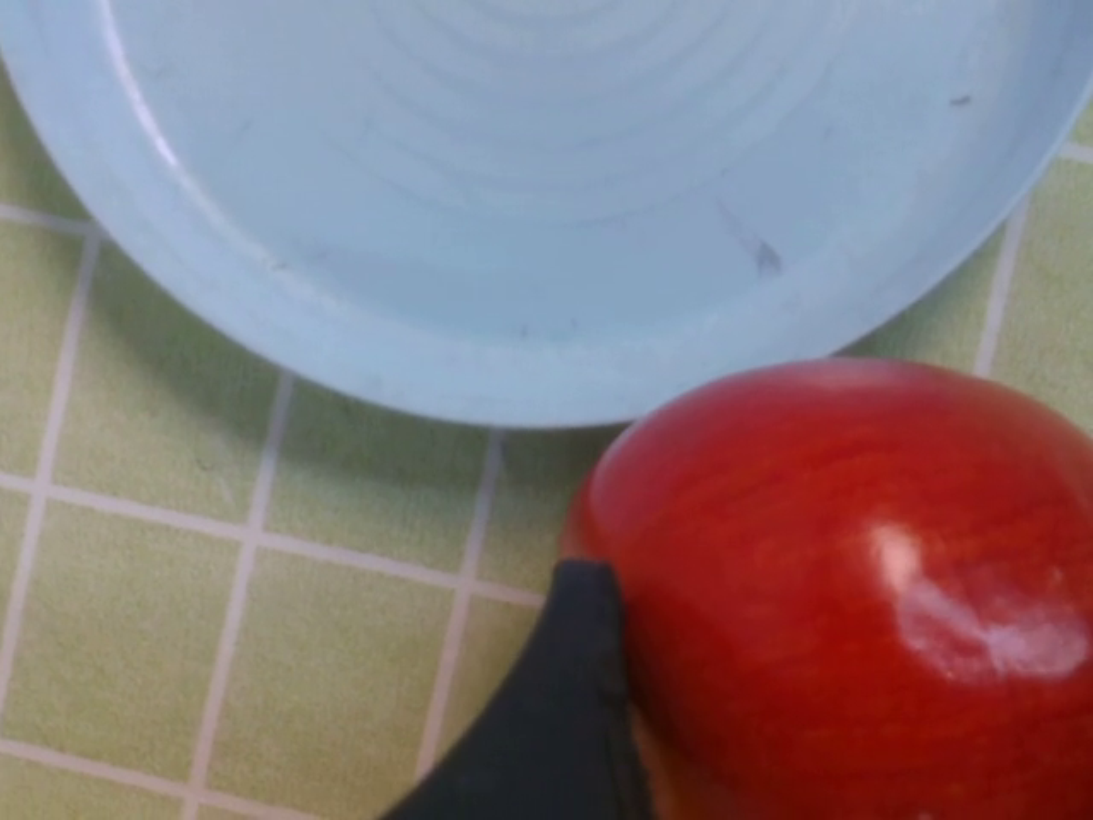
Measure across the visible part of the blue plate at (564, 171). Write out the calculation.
Actual span ~ 14.9 cm
Opposite edges: (93, 214), (1006, 214)
Span in the image = 1006 - 93 = 913 px
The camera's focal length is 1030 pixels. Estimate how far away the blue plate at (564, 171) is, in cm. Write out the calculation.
Distance = focal length * actual span / span in the image = 1030 * 14.9 / 913 = 16.8 cm
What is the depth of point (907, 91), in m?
0.177
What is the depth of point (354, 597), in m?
0.188
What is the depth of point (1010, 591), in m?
0.098
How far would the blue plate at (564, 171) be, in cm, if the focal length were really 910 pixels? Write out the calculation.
Distance = focal length * actual span / span in the image = 910 * 14.9 / 913 = 14.9 cm
